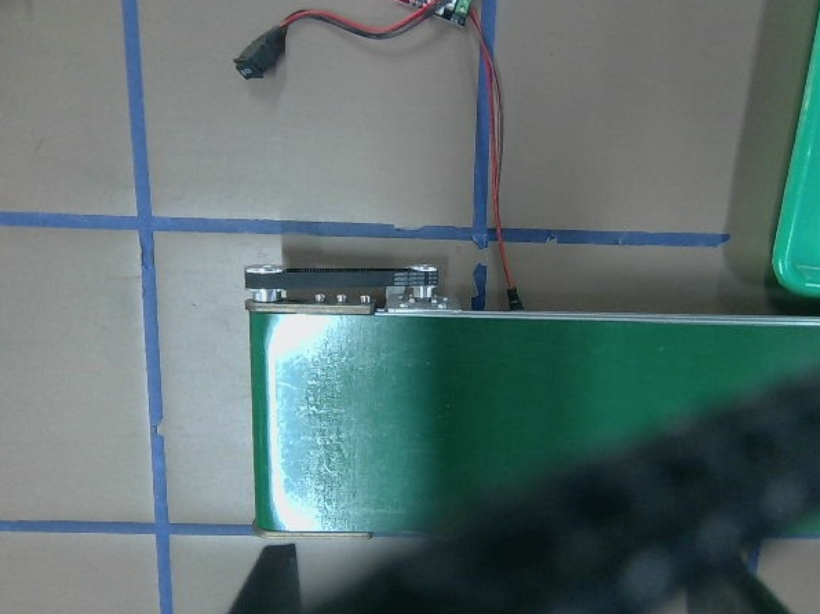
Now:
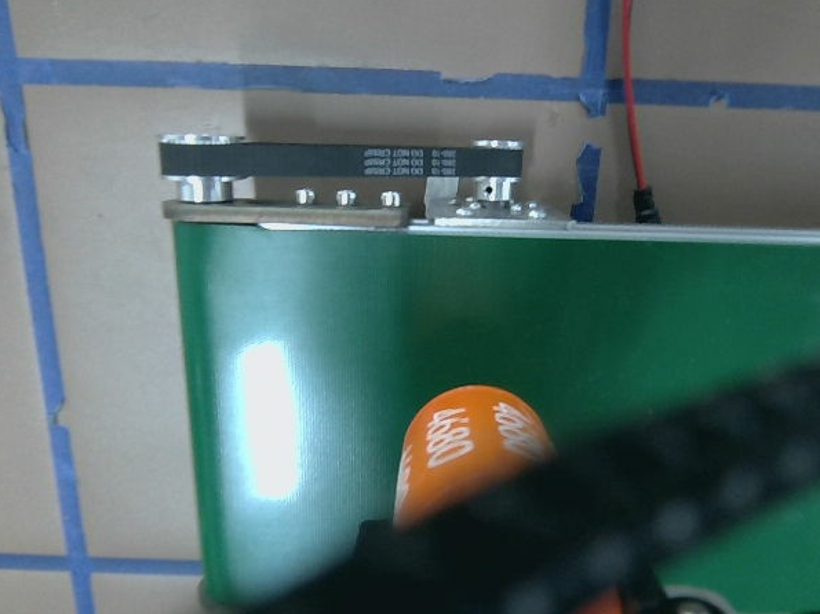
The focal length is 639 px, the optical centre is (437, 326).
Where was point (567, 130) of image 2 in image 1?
[466, 256]
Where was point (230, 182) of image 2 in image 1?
[281, 291]
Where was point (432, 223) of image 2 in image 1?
[386, 311]
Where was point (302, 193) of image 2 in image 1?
[318, 296]
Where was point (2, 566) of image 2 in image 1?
[110, 531]
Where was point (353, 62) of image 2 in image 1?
[344, 219]
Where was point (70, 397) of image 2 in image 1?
[166, 415]
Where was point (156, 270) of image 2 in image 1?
[225, 337]
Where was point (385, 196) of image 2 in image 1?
[362, 297]
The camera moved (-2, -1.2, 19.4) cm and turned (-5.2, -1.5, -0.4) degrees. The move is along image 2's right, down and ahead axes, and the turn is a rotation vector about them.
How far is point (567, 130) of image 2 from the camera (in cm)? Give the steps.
In image 1: (466, 256)
Lens distortion: small
With the camera's turn undone = (466, 256) rotated by (5.2, 1.5, 0.4) degrees = (484, 197)
Shift in x = 484 - 567 = -83 px
Pixels from centre = 484 - 437 = 47 px
Depth = (focal length * move right - pixels from centre * move ahead) / shift = (639 * (-2) - 47 * 19.4) / (-83) = (-1278 - 911.8) / (-83) = -2189.8 / (-83) = 26.4 cm
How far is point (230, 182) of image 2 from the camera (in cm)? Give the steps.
In image 1: (281, 291)
Lens distortion: small
With the camera's turn undone = (281, 291) rotated by (5.2, 1.5, 0.4) degrees = (298, 232)
Shift in x = 298 - 230 = 68 px
Pixels from centre = 298 - 437 = -139 px
Depth = (focal length * move right - pixels from centre * move ahead) / shift = (639 * (-2) - (-139) * 19.4) / 68 = (-1278 - (-2696.6)) / 68 = 1418.6 / 68 = 20.9 cm
